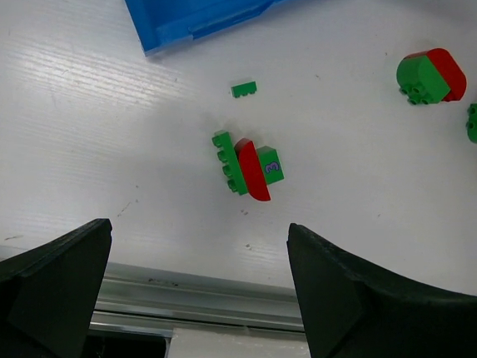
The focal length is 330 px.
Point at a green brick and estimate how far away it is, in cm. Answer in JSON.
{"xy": [245, 89], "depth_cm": 32.3}
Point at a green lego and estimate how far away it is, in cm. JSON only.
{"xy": [420, 81], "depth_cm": 32.0}
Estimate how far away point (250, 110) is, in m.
0.335
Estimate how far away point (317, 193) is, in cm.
36.8
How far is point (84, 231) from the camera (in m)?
0.125
